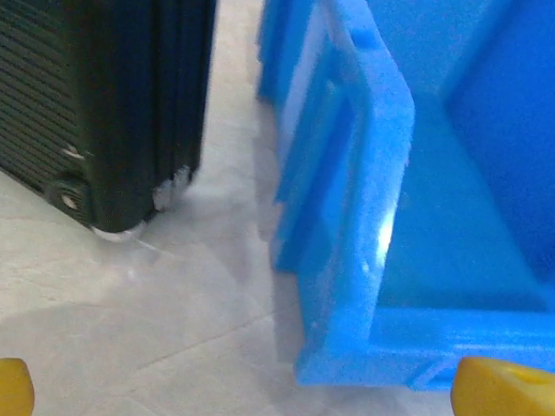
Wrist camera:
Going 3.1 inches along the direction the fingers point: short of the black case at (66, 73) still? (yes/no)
no
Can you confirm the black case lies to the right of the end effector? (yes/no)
no
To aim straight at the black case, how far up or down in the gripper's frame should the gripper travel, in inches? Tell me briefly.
You need 2.3 inches up.
